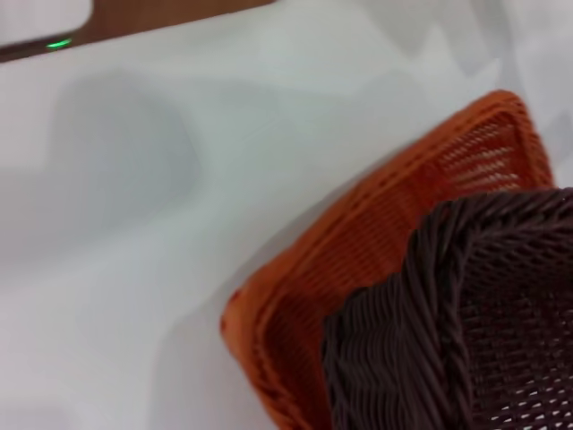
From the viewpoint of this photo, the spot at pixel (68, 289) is 0.314m away.
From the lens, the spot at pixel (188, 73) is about 0.352m away.
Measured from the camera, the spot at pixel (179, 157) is 0.349m away.
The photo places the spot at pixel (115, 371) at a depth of 0.329m.
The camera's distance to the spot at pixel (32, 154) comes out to 0.303m.
